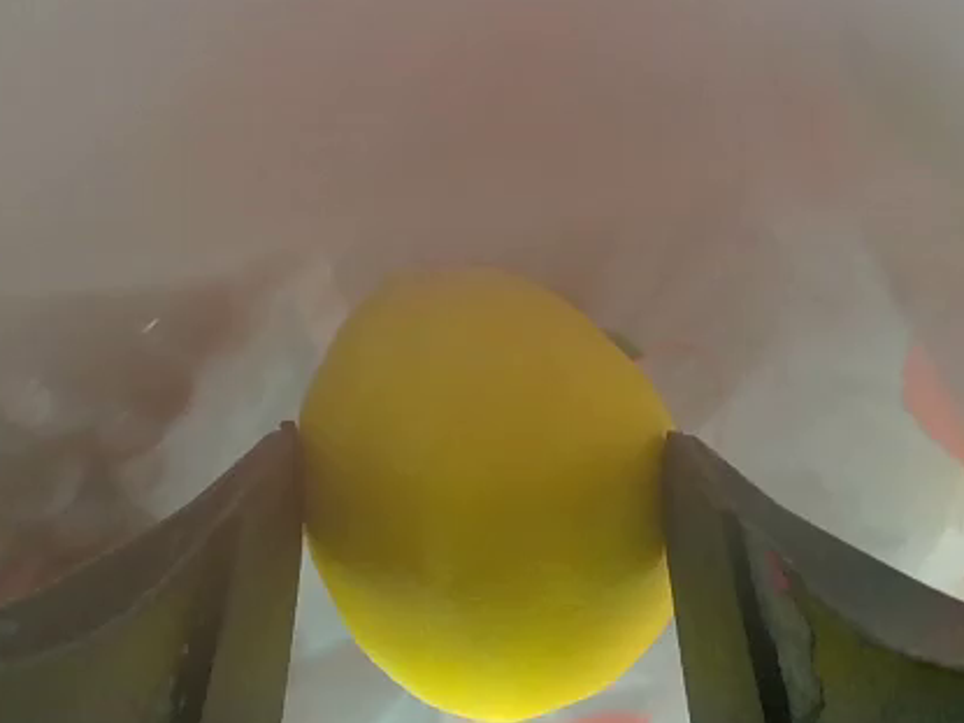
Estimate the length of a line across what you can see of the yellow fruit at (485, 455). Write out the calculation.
Actual size ≈ 7.4 cm
Endpoints: (483, 274), (489, 721)
Size in the image = √((489 − 483)² + (721 − 274)²) = 447 px
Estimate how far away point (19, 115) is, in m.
0.159
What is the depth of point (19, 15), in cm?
15.1
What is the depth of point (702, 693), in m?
0.118
